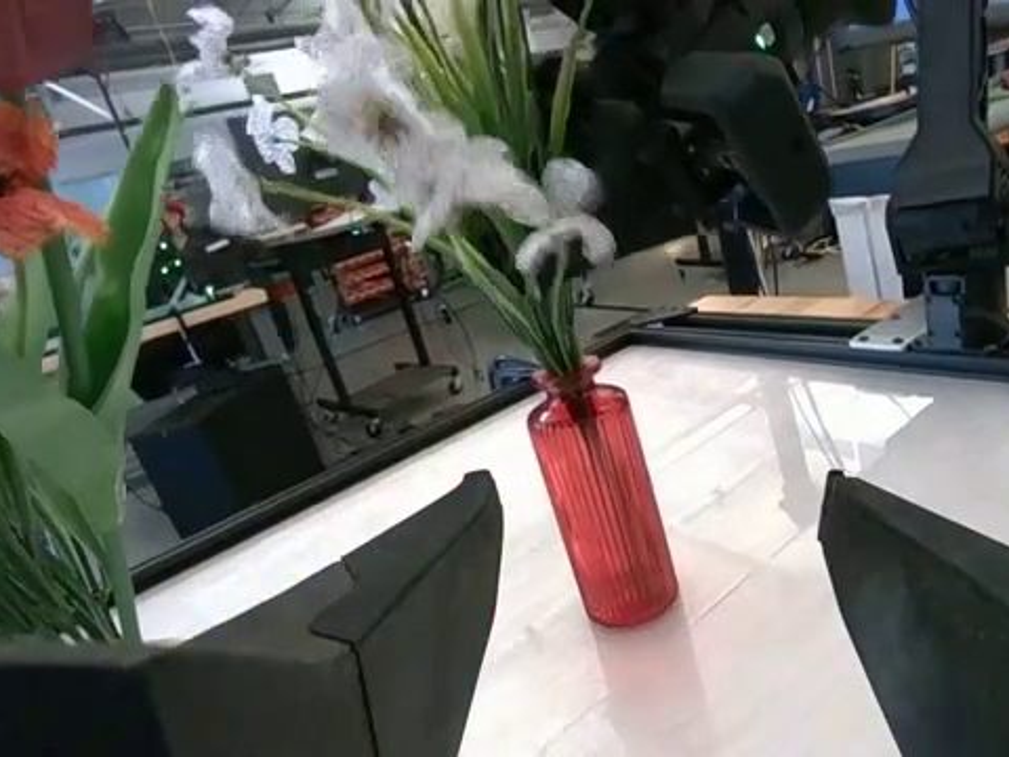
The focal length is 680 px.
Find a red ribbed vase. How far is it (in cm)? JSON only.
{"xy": [581, 423], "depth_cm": 31.7}
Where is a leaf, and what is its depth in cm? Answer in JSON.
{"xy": [122, 259], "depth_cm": 16.4}
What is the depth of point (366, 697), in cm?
6.0
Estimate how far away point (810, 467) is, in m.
0.444
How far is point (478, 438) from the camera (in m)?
0.636
